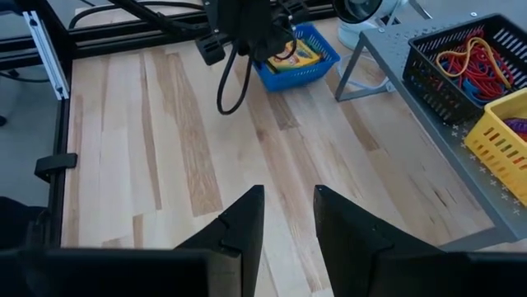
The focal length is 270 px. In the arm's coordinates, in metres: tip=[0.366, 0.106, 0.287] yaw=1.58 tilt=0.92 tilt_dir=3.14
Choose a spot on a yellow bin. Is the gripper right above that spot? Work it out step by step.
Yellow bin: at (492, 141)
Going straight down, the gripper lands at: (267, 281)
Error right in the picture ≈ 0.223 m
Error up in the picture ≈ 0.109 m
Picture right, in the arm's axes = (cos(yaw), sin(yaw)) = (cos(1.58), sin(1.58)) = (-0.009, 1.000)
Picture up, in the arm's axes = (-sin(yaw), cos(yaw)) = (-1.000, -0.009)
Move = error right × picture right + error up × picture up = 0.223 × (-0.009, 1.000) + 0.109 × (-1.000, -0.009) = (-0.111, 0.222) m
Target = tip + move = (0.366, 0.106) + (-0.111, 0.222) = (0.255, 0.328) m
Length of the move = √((-0.111)² + 0.222²) = 0.248 m
Lined up (within 0.02 m)? 0.248 ≥ 0.02, so no
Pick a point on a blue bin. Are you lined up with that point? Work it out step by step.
Blue bin: at (278, 82)
Going straight down, the gripper lands at: (267, 281)
Error right in the picture ≈ 0.020 m
Error up in the picture ≈ 0.333 m
Picture right, in the arm's axes = (cos(yaw), sin(yaw)) = (cos(1.58), sin(1.58)) = (-0.009, 1.000)
Picture up, in the arm's axes = (-sin(yaw), cos(yaw)) = (-1.000, -0.009)
Move = error right × picture right + error up × picture up = 0.020 × (-0.009, 1.000) + 0.333 × (-1.000, -0.009) = (-0.333, 0.017) m
Target = tip + move = (0.366, 0.106) + (-0.333, 0.017) = (0.033, 0.123) m
Length of the move = √((-0.333)² + 0.017²) = 0.333 m
Lined up (within 0.02 m)? 0.333 ≥ 0.02, so no
